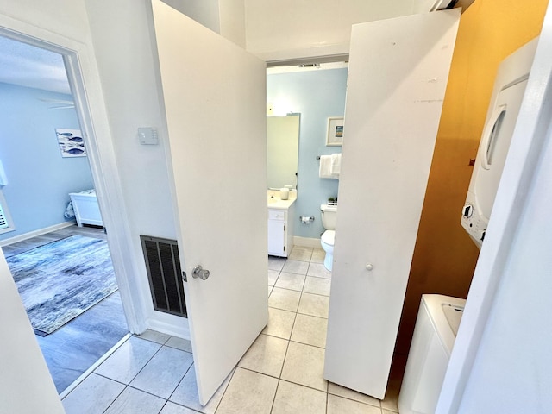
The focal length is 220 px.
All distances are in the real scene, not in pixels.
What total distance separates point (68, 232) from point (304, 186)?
4091 mm

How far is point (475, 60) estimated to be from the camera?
3.52ft

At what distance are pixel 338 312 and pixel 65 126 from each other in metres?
5.25

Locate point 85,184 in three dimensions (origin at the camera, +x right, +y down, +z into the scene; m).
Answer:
(-3.69, -0.44, 4.27)

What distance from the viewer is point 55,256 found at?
2.98m

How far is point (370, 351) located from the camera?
48.4 inches

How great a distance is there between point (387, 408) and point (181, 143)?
5.95ft

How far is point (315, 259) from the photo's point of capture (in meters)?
2.87

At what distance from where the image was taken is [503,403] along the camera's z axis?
42 centimetres

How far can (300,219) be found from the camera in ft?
10.1

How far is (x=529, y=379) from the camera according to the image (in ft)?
1.22

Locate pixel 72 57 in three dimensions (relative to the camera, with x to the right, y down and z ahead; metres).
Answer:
(-1.14, -0.84, 1.23)

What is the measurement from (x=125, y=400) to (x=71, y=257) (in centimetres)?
253

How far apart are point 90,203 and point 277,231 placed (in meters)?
3.49

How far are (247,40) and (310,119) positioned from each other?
1442 millimetres

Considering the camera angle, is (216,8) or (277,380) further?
(277,380)

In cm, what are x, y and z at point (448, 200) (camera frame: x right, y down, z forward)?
(98, -4, 124)

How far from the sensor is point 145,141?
1.35 m

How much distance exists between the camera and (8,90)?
10.3ft

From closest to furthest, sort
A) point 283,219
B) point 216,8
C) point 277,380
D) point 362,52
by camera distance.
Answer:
point 362,52, point 216,8, point 277,380, point 283,219

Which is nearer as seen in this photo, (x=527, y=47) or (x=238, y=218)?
(x=527, y=47)

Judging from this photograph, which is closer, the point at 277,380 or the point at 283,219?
the point at 277,380

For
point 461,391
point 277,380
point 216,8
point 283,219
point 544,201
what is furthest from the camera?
point 283,219
